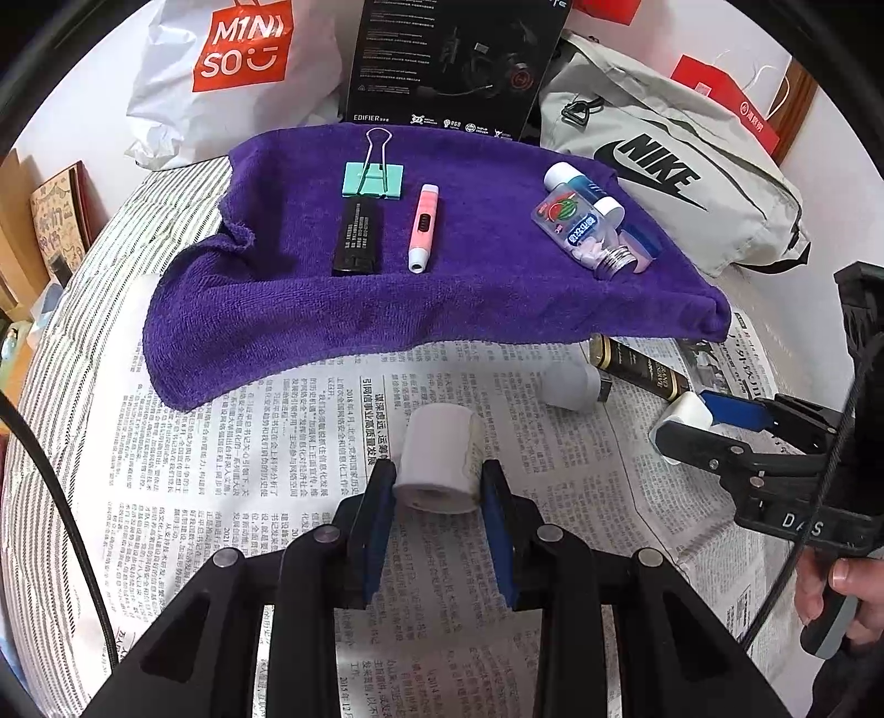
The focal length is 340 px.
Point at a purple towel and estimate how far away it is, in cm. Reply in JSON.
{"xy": [250, 302], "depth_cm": 11.0}
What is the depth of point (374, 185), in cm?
20.5
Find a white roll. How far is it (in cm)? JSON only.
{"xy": [443, 452], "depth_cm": 10.6}
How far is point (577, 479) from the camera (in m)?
0.139
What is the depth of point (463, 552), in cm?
11.3
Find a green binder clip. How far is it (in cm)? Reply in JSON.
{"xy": [369, 180], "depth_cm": 20.4}
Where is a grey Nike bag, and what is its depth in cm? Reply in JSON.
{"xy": [679, 153], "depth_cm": 23.7}
